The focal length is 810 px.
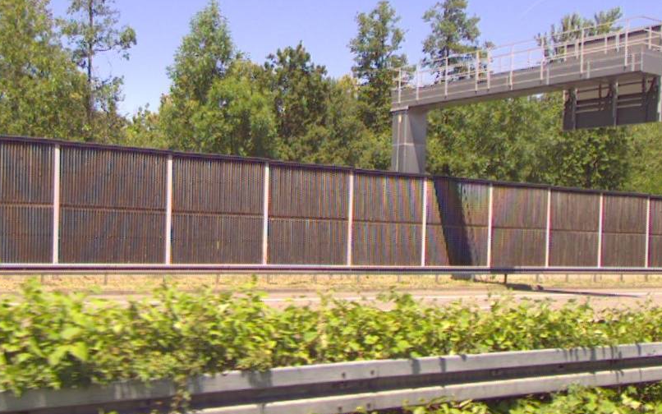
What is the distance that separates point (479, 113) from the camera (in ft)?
134

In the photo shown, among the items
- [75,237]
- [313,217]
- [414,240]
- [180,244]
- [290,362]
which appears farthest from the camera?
[414,240]

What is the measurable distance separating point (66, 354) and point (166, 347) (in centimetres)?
63

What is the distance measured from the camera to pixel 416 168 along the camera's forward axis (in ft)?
114

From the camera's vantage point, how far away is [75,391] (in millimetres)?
3668

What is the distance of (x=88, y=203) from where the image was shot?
2493 cm

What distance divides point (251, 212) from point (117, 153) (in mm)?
5666

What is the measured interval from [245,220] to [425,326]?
2379 cm

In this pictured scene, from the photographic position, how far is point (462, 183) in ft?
119

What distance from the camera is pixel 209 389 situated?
4.22 meters

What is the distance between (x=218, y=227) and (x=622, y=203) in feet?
79.0

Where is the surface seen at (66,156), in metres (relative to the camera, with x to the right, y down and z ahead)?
(-8.24, -1.54, 24.39)

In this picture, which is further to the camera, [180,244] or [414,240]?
[414,240]

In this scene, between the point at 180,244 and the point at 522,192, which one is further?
the point at 522,192

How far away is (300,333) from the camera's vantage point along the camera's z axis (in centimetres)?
502

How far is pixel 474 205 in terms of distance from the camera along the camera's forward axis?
36.6m

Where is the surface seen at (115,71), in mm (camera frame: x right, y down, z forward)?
(-7913, -4788, 29073)

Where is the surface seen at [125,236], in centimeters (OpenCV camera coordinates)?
(-670, 93, 2573)

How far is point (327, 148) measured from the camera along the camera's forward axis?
5013 centimetres

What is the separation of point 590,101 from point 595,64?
2317mm

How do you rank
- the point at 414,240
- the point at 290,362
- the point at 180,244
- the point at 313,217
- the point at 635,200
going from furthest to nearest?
the point at 635,200 → the point at 414,240 → the point at 313,217 → the point at 180,244 → the point at 290,362

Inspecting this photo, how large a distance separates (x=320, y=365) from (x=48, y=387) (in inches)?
63.7

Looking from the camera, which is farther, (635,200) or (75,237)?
(635,200)
